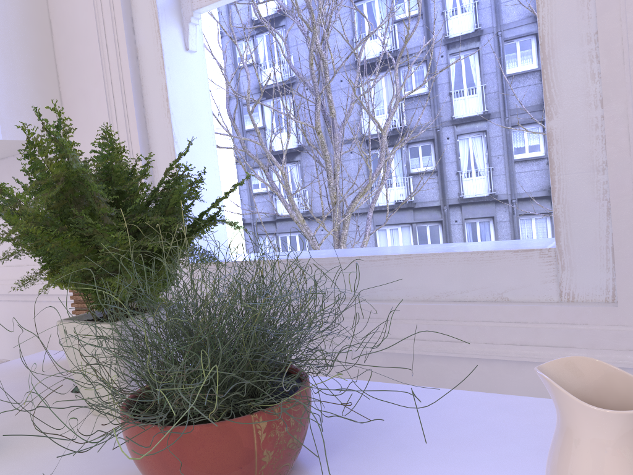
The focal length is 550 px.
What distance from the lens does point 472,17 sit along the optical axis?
4.31 metres

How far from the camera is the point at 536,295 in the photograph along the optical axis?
1.12 metres

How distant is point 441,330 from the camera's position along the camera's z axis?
119cm

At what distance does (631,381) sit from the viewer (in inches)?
20.1

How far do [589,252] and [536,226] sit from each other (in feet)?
11.1

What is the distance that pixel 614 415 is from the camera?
0.45 metres

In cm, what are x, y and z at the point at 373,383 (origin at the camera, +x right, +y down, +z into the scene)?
(10, 26, 97)

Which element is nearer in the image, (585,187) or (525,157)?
(585,187)

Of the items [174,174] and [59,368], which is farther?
[59,368]

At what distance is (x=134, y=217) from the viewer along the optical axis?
881mm

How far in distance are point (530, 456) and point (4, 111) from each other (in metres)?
1.70

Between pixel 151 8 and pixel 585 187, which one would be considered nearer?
pixel 585 187

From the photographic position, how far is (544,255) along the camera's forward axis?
110 cm

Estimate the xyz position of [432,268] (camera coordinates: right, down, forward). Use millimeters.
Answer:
(260, 69, 1229)

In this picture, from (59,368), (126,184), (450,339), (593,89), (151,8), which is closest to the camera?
(126,184)

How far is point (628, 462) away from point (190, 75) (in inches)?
61.2

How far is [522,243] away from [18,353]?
6.34ft

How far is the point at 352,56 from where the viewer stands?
16.1 ft

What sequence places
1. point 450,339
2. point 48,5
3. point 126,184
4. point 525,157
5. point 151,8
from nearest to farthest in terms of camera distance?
point 126,184, point 450,339, point 151,8, point 48,5, point 525,157

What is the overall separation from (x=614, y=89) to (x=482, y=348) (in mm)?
551

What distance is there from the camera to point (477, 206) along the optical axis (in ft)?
14.6

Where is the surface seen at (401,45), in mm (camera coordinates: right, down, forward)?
(721, -1628, 4651)

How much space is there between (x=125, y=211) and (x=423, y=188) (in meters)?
4.02
